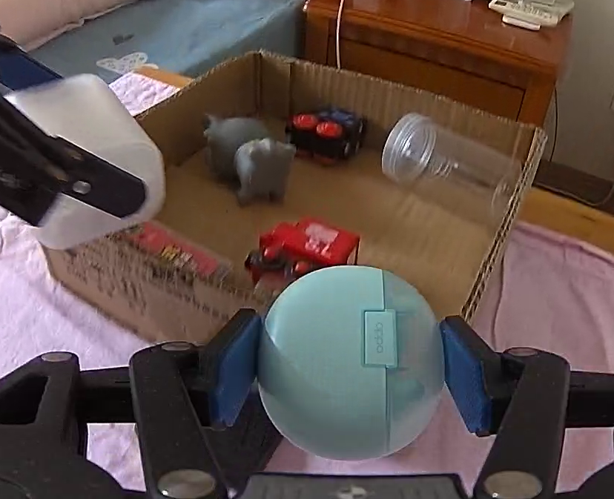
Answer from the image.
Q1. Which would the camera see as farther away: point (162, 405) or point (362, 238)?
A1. point (362, 238)

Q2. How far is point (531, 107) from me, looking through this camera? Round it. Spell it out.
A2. eighty-six centimetres

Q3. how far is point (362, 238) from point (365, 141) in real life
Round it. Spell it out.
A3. twelve centimetres

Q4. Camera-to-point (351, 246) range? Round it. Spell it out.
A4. thirty-one centimetres

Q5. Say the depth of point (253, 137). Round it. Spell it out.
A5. thirty-eight centimetres

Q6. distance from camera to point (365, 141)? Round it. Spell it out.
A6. forty-four centimetres

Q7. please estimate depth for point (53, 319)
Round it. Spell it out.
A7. thirty-two centimetres

